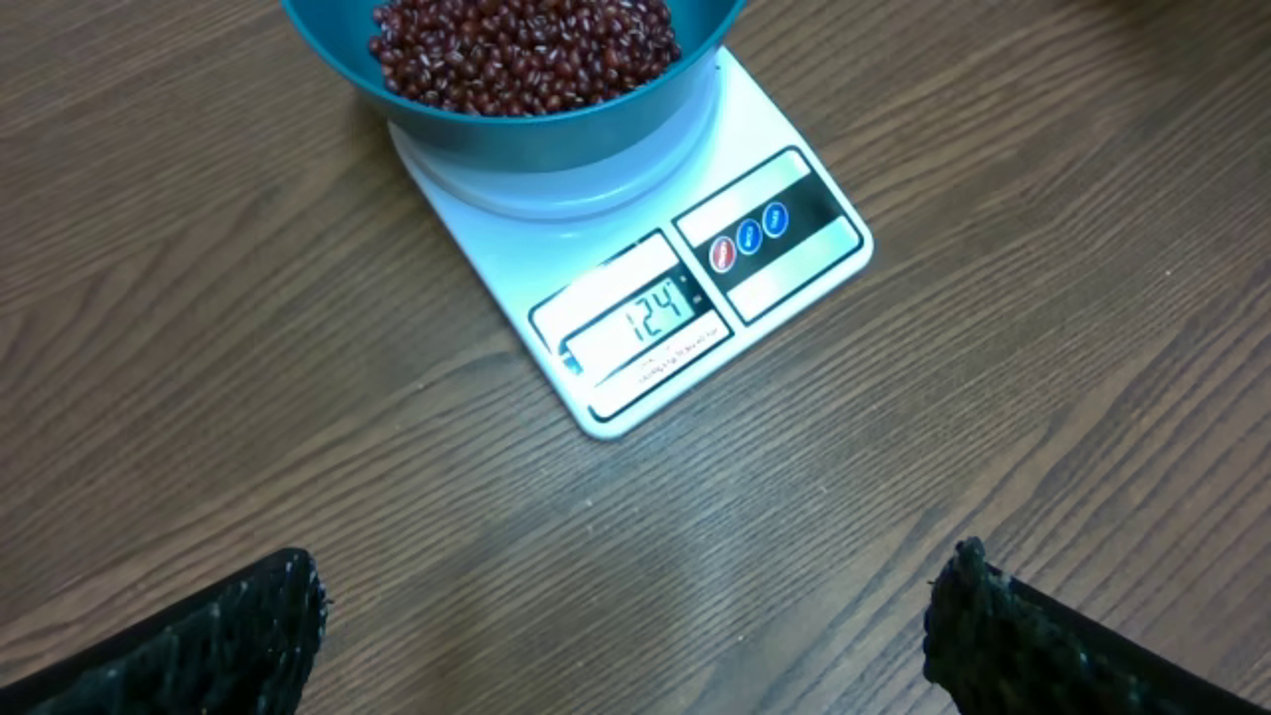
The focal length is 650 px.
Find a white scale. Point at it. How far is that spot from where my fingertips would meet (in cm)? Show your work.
Where the fingertips would meet: pixel (631, 587), depth ≈ 9.5 cm
White scale: pixel (650, 255), depth ≈ 27.1 cm
Forward = object depth - fingertip depth = 27.1 - 9.5 = 17.6 cm
Right of the fingertips ≈ 0.6 cm
Down from the fingertips ≈ -7.7 cm
Straight-line distance = sqrt(forward^2 + right^2 + down^2) = sqrt(17.6^2 + 0.6^2 + (-7.7)^2) = 19.2 cm
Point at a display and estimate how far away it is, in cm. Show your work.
Pixel: (628, 330)
Opposite edges: (578, 363), (683, 294)
Size in the image = sqrt((683 - 578)^2 + (363 - 294)^2) = 126 px
Physical size ≈ 5.2 cm
Depth = focal length * physical size / size in the image = 650 * 5.2 / 126 = 26.8 cm
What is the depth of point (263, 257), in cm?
29.0
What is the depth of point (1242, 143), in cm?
31.6
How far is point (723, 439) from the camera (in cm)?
27.4
